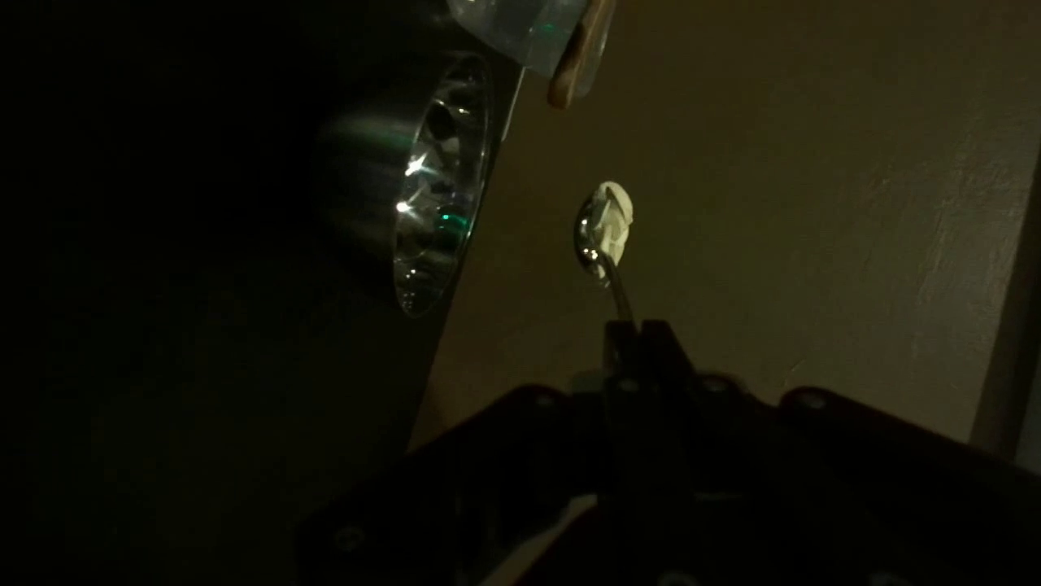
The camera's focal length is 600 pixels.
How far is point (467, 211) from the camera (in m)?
0.314
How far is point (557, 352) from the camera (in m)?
0.583
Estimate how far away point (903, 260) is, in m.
0.558
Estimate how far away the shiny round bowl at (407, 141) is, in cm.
24.6
